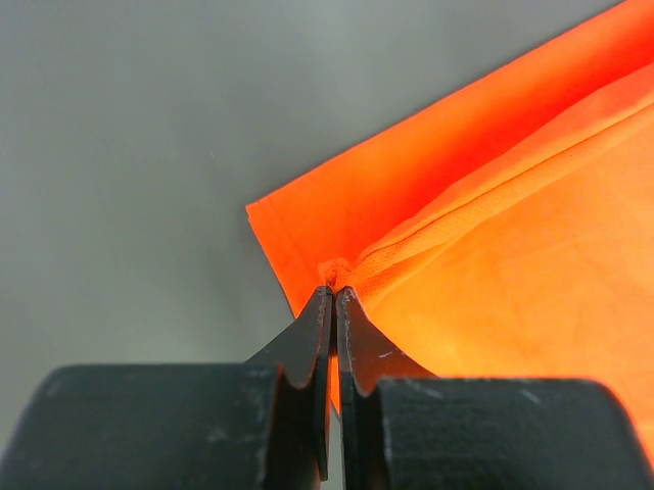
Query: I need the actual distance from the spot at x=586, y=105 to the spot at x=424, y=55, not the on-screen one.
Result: Approximately 9.8 cm.
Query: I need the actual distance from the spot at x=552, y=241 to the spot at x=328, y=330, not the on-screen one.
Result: Approximately 19.0 cm.
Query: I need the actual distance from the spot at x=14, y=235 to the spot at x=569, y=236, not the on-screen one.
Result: Approximately 35.1 cm.
